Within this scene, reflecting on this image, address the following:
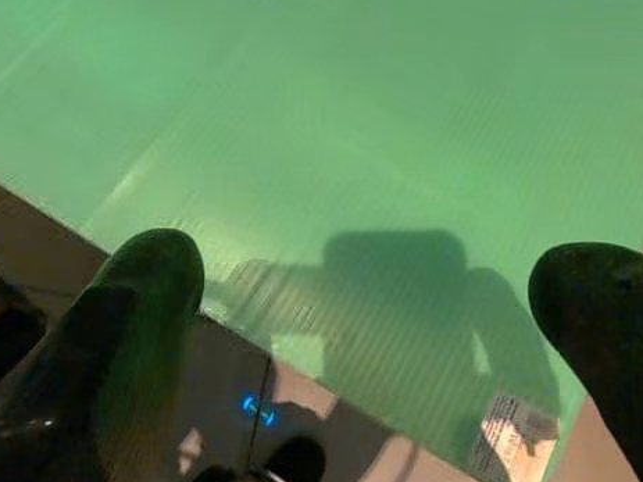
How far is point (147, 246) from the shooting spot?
3.73 inches

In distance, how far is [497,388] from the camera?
0.186 m

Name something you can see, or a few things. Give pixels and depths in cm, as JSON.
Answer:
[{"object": "small pale sticker", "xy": [513, 432], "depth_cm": 18.0}]

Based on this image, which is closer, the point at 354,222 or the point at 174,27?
the point at 354,222

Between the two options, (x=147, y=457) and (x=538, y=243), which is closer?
(x=147, y=457)

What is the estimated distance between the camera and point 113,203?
206 mm

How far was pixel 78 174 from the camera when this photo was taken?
0.688 ft

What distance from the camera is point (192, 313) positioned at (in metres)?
0.102

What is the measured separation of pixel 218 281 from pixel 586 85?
171mm

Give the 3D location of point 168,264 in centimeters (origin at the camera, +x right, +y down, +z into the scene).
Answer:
(-2.5, 0.4, 9.2)

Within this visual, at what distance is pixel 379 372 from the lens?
0.189 metres

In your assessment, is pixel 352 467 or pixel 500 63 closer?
pixel 500 63

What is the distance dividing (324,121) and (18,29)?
5.26 inches

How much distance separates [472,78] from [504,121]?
2.3 cm

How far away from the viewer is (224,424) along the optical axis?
2.250 ft

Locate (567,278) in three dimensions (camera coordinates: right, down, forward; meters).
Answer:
(0.041, 0.006, 0.093)

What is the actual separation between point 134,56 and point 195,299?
16.4cm

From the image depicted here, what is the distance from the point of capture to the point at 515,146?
0.725 ft
